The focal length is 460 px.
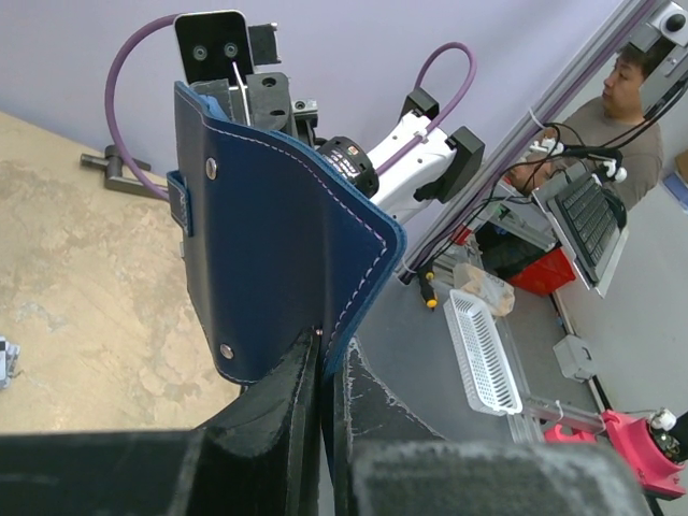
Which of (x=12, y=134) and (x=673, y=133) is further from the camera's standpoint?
(x=673, y=133)

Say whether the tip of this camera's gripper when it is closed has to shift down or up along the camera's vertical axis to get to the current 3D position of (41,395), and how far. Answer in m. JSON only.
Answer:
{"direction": "down", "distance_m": 0.129}

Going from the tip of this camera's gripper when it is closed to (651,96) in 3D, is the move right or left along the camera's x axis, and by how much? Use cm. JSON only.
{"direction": "right", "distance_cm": 42.2}

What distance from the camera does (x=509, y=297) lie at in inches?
41.47

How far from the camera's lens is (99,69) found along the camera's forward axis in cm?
73.5

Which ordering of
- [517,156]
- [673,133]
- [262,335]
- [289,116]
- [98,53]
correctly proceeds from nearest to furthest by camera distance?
[262,335]
[289,116]
[98,53]
[517,156]
[673,133]

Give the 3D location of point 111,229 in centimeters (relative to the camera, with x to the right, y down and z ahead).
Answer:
(-36.0, -4.4, 72.0)

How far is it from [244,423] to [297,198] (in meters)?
0.066

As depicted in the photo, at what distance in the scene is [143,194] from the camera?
31.42 inches

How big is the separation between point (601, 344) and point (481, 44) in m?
2.476

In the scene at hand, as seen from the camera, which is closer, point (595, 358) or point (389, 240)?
point (389, 240)

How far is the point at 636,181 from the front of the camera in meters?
1.461

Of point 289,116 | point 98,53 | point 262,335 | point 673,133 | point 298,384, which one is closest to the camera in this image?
point 298,384

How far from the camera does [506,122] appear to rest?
0.793 m

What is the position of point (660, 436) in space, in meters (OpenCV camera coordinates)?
(0.630, 0.356, 0.891)

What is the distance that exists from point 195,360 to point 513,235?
123.5 cm

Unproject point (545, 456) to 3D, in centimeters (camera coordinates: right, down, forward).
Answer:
(1.4, 1.4, 3.2)

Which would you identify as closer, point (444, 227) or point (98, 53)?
point (98, 53)

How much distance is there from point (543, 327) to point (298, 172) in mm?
2982

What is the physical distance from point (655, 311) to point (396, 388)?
229.3 centimetres

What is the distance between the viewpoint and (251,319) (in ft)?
0.514

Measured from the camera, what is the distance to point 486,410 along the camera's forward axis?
834 millimetres

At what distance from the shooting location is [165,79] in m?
0.747

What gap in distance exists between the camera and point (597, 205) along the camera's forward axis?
2.758 feet

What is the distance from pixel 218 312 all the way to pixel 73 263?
0.588 metres

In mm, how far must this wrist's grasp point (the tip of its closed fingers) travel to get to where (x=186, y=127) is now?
86

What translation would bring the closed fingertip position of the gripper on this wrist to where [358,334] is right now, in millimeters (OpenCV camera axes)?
(31, 111, 675)
